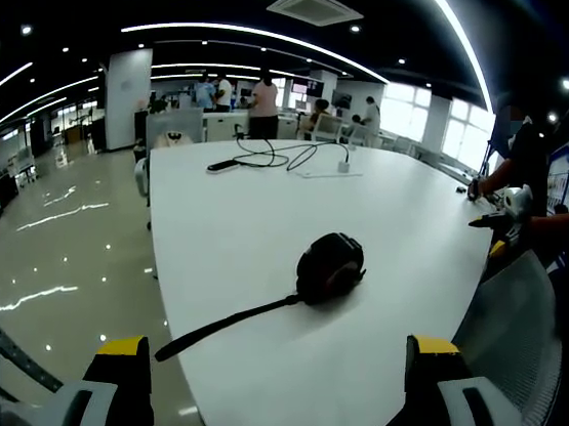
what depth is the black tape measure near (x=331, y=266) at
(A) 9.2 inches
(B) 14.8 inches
(A) 9.2 inches

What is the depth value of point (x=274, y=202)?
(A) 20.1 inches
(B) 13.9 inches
(A) 20.1 inches

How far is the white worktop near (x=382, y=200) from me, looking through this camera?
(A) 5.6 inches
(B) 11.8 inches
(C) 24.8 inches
(C) 24.8 inches

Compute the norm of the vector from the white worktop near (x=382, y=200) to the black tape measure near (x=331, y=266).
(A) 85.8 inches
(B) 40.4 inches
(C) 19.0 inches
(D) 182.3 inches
(C) 19.0 inches

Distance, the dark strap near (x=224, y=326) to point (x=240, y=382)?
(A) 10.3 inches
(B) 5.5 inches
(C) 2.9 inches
(C) 2.9 inches

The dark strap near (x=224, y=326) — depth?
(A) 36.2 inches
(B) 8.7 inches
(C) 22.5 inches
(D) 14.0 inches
(B) 8.7 inches

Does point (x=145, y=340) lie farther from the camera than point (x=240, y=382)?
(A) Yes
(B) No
(B) No

